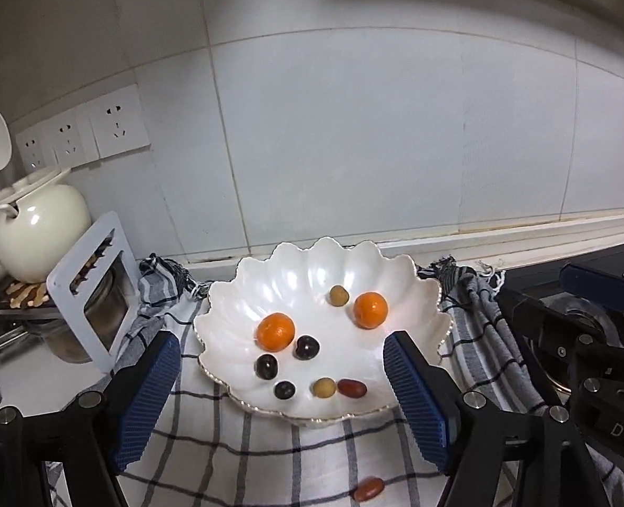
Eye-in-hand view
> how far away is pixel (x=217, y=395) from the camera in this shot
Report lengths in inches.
approximately 13.1in
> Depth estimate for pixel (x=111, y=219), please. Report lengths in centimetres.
approximately 39.3cm
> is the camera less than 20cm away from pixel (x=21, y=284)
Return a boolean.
false
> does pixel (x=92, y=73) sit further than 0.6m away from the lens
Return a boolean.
false
